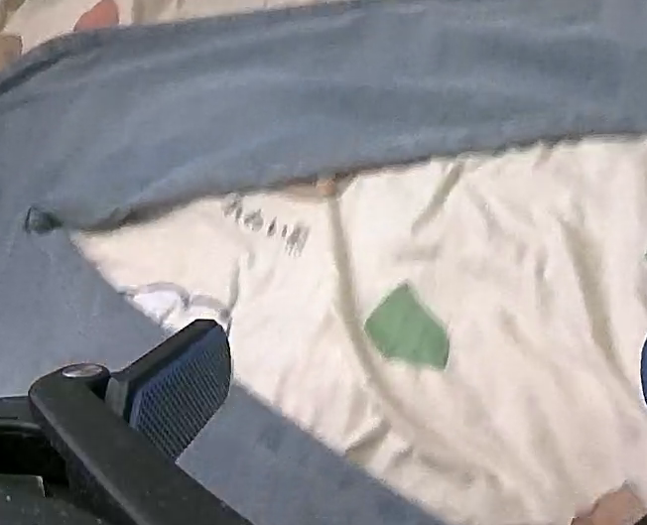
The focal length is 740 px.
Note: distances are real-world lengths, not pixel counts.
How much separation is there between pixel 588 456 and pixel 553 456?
22 mm

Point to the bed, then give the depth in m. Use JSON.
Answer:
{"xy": [457, 280], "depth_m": 0.525}

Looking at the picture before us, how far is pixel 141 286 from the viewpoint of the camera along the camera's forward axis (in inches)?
25.89

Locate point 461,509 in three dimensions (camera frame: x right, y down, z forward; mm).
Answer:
(79, 152, 431)

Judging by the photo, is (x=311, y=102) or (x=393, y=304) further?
(x=311, y=102)

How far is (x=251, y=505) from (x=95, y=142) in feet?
1.52

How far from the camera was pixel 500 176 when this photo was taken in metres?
0.56

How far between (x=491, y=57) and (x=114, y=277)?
15.72 inches

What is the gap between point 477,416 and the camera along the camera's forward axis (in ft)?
1.50

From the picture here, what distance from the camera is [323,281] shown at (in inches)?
22.58

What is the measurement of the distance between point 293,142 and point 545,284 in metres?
0.28

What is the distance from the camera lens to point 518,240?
518mm

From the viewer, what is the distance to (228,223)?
65.2 centimetres

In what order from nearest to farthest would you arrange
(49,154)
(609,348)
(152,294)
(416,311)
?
(609,348), (416,311), (152,294), (49,154)

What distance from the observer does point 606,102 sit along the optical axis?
0.54 meters

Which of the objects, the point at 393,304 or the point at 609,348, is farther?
the point at 393,304

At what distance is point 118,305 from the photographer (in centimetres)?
63.8

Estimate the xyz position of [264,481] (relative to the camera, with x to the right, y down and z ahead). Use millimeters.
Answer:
(-44, 151, 497)
